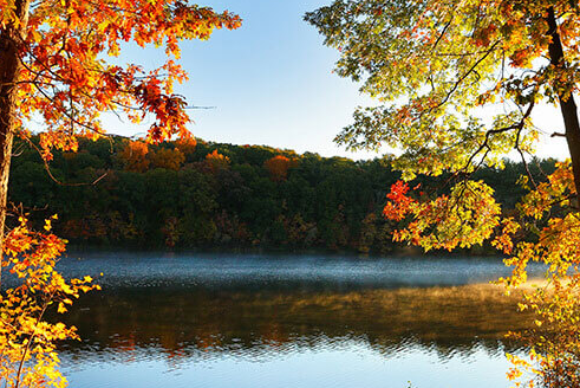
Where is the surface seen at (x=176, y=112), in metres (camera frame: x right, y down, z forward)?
(-1.08, -0.79, 5.26)

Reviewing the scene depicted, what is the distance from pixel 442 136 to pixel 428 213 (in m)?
1.48

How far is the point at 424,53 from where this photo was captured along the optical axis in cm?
1006

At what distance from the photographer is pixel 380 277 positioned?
49608 millimetres

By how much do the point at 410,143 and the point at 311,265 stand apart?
51.3 metres

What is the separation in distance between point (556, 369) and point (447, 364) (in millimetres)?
14260

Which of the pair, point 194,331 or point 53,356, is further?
point 194,331

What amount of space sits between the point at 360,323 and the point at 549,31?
2267cm

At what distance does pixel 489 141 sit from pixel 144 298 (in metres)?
27.7

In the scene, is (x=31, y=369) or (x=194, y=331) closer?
(x=31, y=369)

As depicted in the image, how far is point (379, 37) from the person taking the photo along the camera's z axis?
33.6 feet

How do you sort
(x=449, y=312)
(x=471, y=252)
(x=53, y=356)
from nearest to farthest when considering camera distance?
(x=53, y=356) < (x=449, y=312) < (x=471, y=252)

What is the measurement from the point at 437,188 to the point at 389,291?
3141 cm

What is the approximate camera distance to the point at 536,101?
6969 mm

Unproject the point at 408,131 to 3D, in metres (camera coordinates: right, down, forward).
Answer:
(2.29, -1.21, 10.41)

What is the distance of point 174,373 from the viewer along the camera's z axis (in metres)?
20.2

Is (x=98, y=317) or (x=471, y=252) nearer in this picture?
(x=98, y=317)

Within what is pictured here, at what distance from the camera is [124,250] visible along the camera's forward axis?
73343mm

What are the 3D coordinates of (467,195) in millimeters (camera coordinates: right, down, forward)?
(3288, 15, 10052)

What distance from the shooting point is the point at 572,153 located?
337 inches

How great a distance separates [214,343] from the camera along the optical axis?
2399 centimetres

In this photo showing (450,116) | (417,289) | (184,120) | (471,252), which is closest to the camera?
(184,120)

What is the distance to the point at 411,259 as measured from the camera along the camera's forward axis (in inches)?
2767
